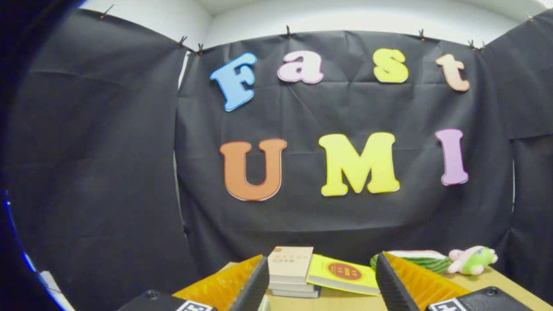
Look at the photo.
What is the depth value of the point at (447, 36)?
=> 87.2 cm
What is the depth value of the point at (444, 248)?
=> 73.9 cm
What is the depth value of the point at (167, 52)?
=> 108.2 cm
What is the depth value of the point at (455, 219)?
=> 75.2 cm
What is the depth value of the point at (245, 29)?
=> 130.2 cm
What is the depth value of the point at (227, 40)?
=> 132.0 cm
